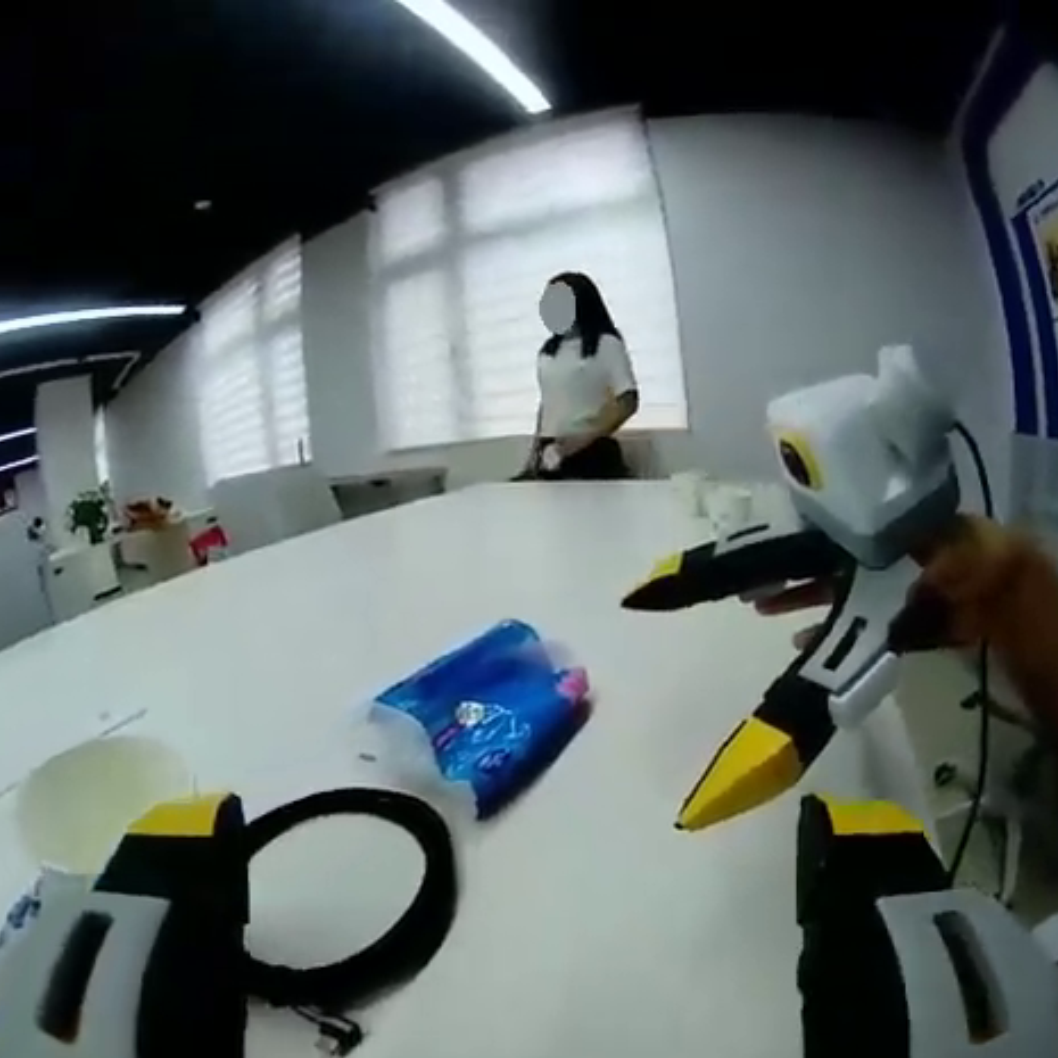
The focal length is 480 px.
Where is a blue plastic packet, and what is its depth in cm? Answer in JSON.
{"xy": [499, 711], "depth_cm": 26.9}
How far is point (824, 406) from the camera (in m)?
0.15
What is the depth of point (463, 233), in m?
2.09
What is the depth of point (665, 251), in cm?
176.7
